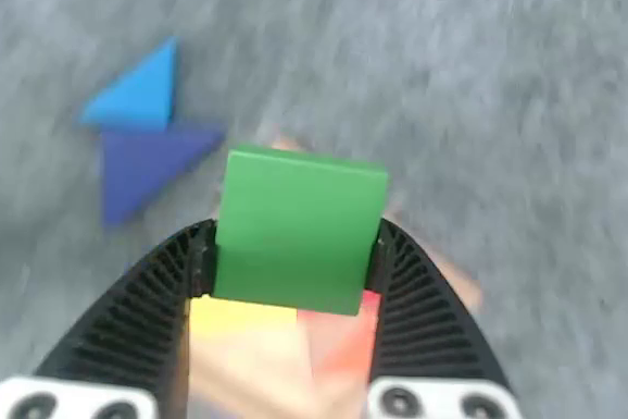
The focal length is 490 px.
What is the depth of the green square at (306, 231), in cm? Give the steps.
Actual size ≈ 3.7 cm
Endpoints: (219, 219), (373, 241)
Size in pixels = √((373 - 219)² + (241 - 219)²) = 156 px
Distance from the camera = focal length · actual size / size in pixels = 490 · 3.7 / 156 = 11.6 cm
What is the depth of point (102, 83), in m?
0.193
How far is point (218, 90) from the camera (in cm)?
19.7
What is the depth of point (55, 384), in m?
0.072
